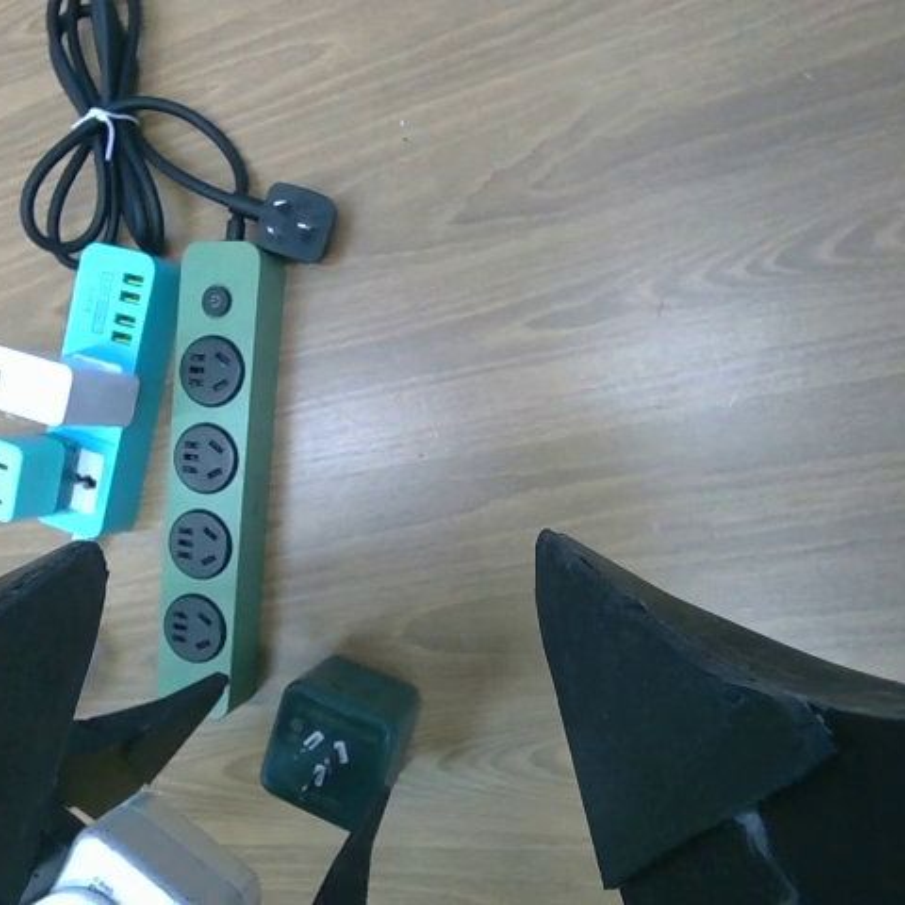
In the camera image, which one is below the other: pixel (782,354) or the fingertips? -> the fingertips
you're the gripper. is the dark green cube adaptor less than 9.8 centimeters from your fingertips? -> no
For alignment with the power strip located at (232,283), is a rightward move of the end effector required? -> no
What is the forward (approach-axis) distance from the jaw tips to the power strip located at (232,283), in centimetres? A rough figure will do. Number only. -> 23
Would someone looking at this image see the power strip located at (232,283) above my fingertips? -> yes
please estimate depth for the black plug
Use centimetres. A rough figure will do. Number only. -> 37
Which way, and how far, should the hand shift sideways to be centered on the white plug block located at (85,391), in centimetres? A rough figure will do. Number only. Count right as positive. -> -12
